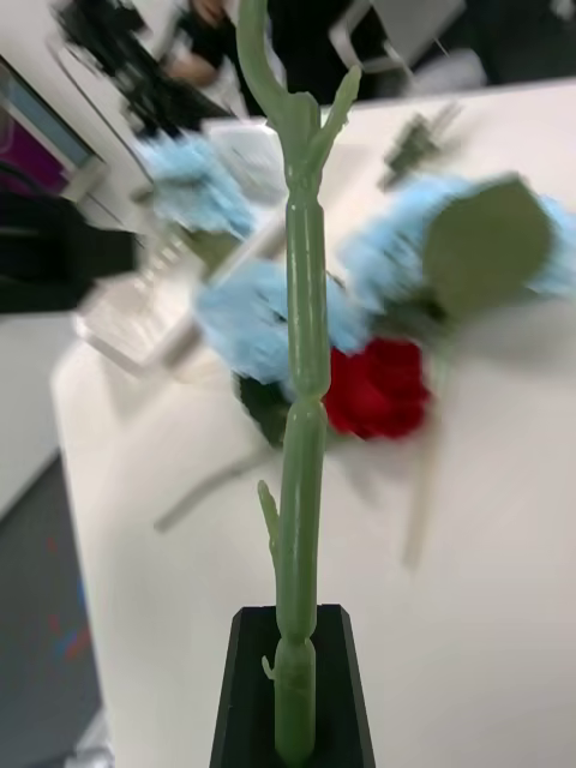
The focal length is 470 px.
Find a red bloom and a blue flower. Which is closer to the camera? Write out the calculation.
Red bloom: pixel (384, 388), depth ≈ 32.3 cm
Blue flower: pixel (246, 318), depth ≈ 40.7 cm
Depths: 32.3 < 40.7
Closer: red bloom
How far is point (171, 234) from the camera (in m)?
0.82
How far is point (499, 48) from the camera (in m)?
2.02
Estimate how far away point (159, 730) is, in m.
0.35
